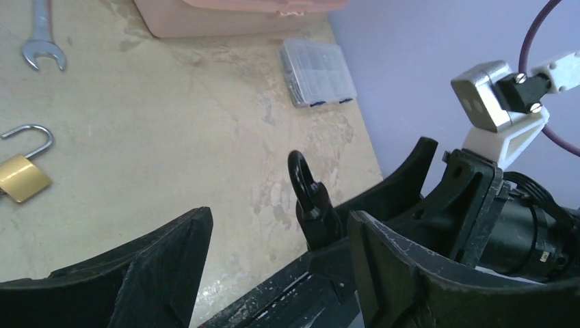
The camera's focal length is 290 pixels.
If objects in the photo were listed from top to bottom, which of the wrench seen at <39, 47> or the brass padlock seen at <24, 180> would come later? the brass padlock
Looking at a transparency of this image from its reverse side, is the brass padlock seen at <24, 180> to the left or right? right
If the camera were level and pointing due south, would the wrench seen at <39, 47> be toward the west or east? east
